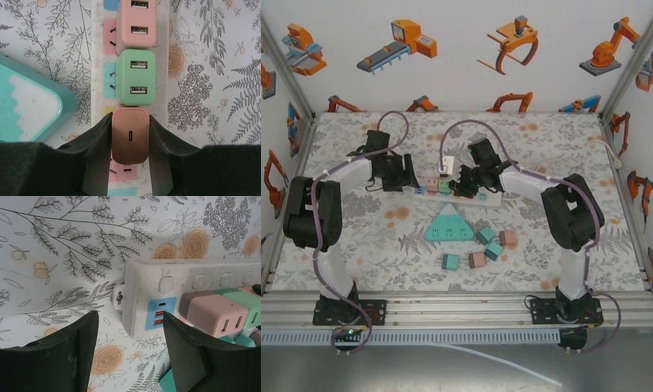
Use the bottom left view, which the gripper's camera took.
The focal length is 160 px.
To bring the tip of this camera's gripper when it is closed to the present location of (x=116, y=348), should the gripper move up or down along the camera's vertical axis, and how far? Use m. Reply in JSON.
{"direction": "down", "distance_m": 0.048}

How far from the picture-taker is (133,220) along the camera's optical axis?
14.4cm

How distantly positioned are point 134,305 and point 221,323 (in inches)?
2.93

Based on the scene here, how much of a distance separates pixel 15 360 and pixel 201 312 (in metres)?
0.14

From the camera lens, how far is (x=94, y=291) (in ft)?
0.51

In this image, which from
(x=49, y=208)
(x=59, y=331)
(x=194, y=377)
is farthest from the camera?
(x=49, y=208)

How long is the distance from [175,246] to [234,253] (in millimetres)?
104

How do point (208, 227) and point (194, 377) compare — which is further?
point (208, 227)

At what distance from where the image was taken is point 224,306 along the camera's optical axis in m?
0.14

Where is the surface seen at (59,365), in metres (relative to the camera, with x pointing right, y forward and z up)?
(-0.031, 0.071, -0.032)

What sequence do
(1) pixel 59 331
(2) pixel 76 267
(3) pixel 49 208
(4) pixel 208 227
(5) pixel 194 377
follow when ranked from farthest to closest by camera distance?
(4) pixel 208 227
(2) pixel 76 267
(3) pixel 49 208
(1) pixel 59 331
(5) pixel 194 377

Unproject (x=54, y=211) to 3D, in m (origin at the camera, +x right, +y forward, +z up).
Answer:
(-0.056, 0.118, 0.062)

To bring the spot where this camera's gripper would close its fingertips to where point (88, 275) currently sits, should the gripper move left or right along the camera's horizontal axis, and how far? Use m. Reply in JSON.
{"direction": "left", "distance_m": 0.038}

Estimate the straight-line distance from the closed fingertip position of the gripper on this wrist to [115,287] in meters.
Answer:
0.03

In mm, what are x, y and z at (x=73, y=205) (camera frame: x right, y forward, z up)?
(-43, 121, 68)

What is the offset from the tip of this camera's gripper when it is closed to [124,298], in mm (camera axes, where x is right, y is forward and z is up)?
(-6, 17, 15)

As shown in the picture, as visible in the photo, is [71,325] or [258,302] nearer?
[71,325]

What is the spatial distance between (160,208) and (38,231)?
10.7cm

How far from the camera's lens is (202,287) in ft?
0.55

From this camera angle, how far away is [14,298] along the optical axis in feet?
0.43

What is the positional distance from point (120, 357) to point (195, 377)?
14.7 centimetres

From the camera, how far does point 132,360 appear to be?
219mm

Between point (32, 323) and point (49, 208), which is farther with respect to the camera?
point (32, 323)

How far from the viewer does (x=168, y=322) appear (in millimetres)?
124

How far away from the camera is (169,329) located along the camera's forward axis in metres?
0.12

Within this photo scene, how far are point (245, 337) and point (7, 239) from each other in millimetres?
388

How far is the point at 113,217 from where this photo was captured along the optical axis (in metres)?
0.14
